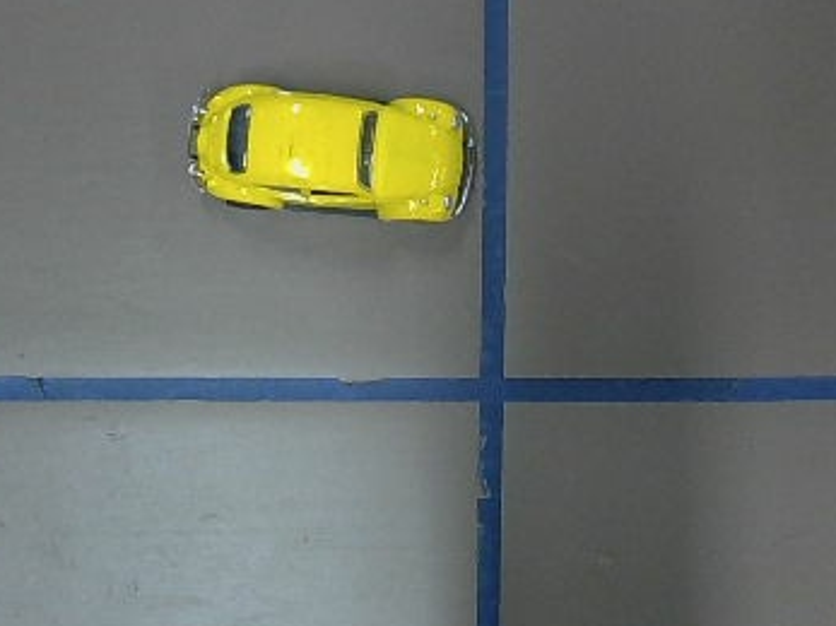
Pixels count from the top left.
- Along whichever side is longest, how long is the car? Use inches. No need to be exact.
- Approximately 5 inches.
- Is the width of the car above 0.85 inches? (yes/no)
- Yes.
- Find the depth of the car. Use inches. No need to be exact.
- Approximately 17 inches.
